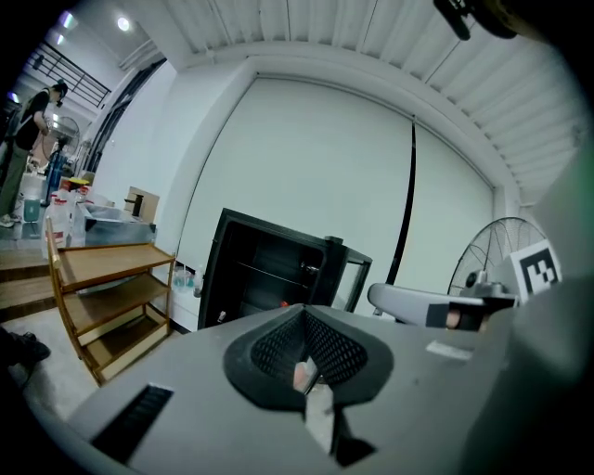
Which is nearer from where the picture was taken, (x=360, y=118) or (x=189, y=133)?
(x=189, y=133)

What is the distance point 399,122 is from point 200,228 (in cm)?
207.2

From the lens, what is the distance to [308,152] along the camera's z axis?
38.13 inches

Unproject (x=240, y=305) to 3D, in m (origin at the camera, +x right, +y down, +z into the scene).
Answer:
(-0.317, 0.382, 0.696)

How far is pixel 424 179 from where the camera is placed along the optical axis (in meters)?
0.95

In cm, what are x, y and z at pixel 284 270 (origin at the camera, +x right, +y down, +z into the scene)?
(-7.1, 17.3, 69.9)

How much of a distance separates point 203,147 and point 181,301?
3.997 ft

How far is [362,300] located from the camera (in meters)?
0.94

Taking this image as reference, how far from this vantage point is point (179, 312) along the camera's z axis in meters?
0.79

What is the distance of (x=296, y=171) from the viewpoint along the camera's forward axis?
96.7 centimetres

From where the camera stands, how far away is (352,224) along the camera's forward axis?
3.144 feet

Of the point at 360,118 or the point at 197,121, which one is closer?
the point at 197,121

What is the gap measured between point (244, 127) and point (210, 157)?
1.271ft

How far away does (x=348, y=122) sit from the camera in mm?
973

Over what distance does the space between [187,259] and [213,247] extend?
2.814 feet

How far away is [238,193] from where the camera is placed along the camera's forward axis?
3.179ft

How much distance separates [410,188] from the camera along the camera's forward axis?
0.96 metres

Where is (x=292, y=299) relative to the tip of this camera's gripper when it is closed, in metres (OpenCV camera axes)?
(-0.037, 0.275, 0.587)

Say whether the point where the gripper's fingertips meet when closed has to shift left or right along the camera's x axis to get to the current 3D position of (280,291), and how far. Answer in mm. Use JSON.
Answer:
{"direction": "left", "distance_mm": 100}

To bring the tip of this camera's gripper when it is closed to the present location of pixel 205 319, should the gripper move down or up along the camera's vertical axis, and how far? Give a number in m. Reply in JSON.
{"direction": "down", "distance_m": 0.247}

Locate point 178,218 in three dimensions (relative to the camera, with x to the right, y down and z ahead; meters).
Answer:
(-0.955, -0.145, 0.915)

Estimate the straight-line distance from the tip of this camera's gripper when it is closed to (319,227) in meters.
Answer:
0.87

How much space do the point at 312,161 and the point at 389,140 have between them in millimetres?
764

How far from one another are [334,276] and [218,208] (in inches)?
38.84
